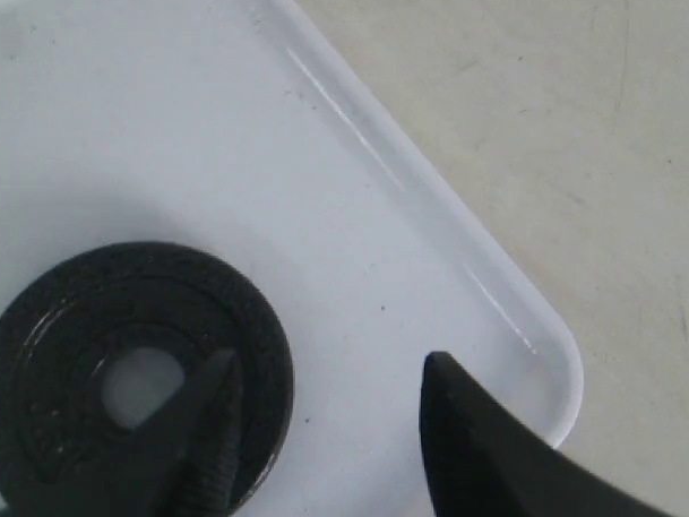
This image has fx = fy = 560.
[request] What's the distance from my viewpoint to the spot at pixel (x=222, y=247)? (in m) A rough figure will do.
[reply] 0.20
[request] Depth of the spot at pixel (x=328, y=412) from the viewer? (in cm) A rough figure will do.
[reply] 19
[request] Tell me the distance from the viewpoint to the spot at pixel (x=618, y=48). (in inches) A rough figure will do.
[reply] 10
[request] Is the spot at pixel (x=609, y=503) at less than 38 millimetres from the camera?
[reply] Nope
